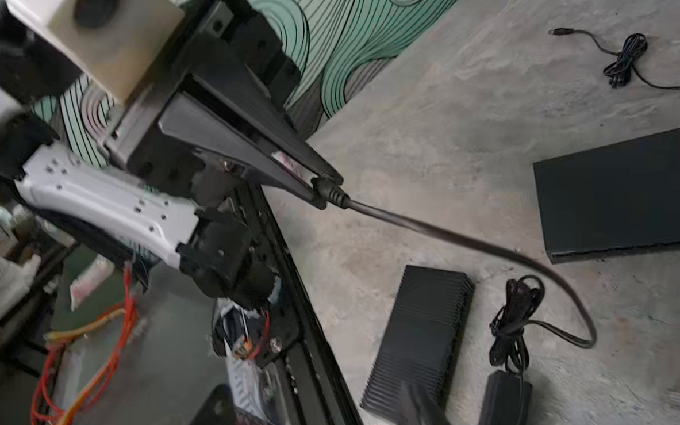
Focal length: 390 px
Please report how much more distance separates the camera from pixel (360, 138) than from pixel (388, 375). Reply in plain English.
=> Pixel (360, 138) is 11.1 inches farther back.
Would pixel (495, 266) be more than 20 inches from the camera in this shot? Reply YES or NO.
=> NO
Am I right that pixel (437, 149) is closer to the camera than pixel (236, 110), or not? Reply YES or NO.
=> NO
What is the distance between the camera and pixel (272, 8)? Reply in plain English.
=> 26.3 inches from the camera.
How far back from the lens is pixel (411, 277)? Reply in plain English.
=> The camera is 16.5 inches from pixel (411, 277).
